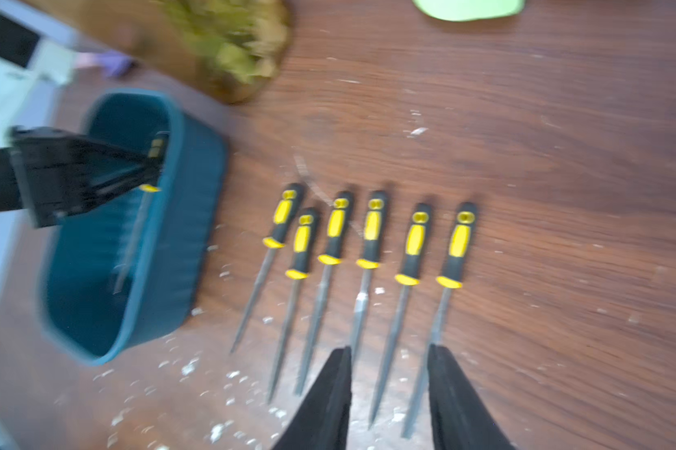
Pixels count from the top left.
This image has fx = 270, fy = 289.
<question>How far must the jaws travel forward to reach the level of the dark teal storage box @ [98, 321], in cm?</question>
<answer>16.4 cm</answer>
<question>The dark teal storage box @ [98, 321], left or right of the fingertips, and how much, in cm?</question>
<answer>left by 32.3 cm</answer>
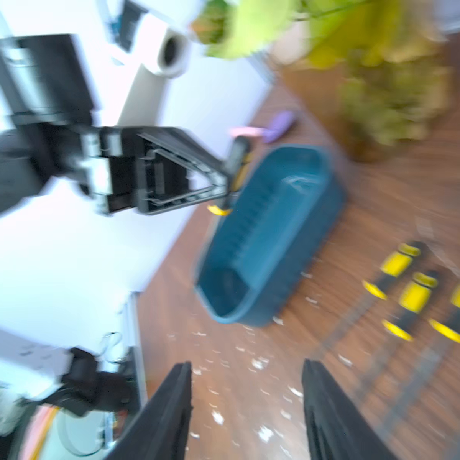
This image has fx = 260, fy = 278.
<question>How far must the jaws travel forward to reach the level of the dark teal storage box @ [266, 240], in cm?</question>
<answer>31.7 cm</answer>
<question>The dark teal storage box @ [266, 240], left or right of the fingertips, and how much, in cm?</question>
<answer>right by 5.4 cm</answer>
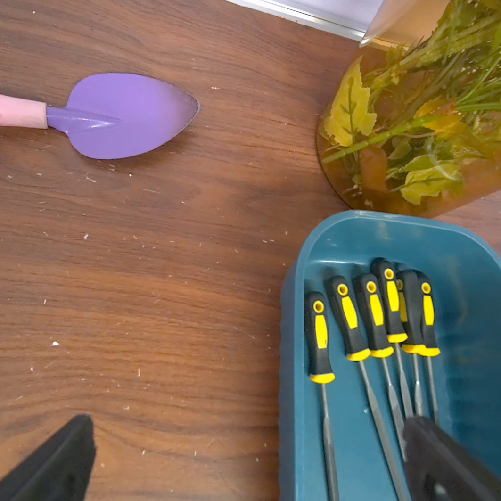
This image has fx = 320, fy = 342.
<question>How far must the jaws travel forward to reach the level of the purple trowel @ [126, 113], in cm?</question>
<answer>21.4 cm</answer>
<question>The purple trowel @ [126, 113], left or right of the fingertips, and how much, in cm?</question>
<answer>left by 9.7 cm</answer>
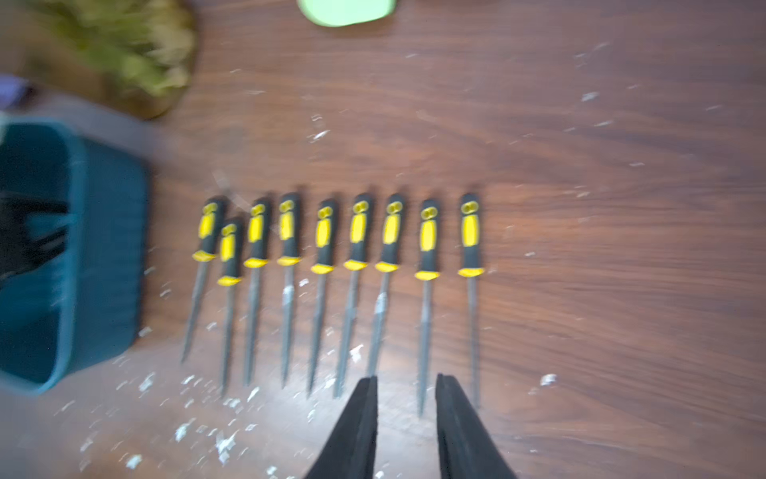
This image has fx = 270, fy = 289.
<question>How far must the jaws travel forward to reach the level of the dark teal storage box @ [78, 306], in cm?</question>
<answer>14.3 cm</answer>
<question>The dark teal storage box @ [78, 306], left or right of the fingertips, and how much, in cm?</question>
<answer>left by 31.0 cm</answer>
